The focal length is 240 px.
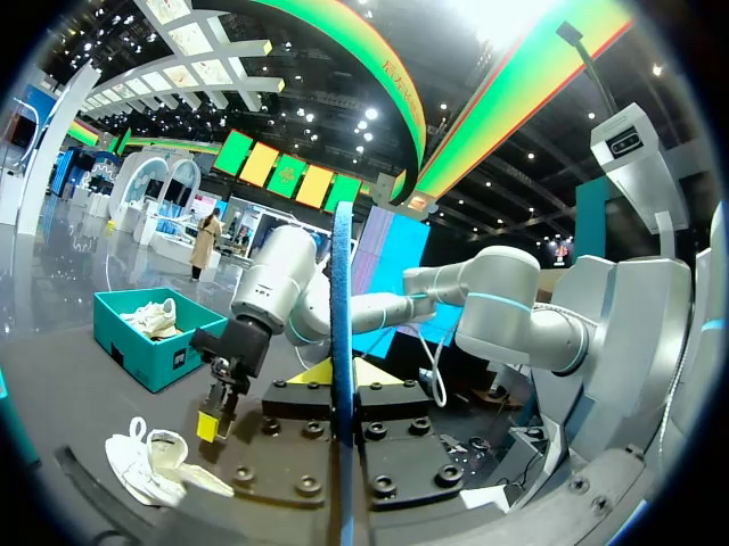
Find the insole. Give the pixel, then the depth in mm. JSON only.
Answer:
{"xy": [340, 320], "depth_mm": 85}

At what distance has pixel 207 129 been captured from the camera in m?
5.535

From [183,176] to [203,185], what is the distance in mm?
1396

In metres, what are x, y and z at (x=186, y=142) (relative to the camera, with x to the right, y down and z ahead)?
(-5.205, -3.976, 5.208)

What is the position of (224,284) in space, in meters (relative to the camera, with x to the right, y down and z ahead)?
(-2.685, 0.256, 4.420)

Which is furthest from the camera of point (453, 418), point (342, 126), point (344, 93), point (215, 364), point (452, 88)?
point (342, 126)

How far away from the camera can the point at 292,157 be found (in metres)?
6.238

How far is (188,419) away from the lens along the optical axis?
0.363 m

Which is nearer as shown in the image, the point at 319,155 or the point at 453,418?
the point at 453,418

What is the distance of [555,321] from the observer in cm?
30.1

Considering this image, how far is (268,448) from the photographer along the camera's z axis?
0.176ft

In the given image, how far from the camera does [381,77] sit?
8.488 feet

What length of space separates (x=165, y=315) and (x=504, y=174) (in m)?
6.233

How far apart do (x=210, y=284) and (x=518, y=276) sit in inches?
187.72

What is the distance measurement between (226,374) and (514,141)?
5356mm

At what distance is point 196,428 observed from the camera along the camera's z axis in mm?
351

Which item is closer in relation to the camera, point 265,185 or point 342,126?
point 342,126

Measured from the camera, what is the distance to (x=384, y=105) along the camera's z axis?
12.822ft
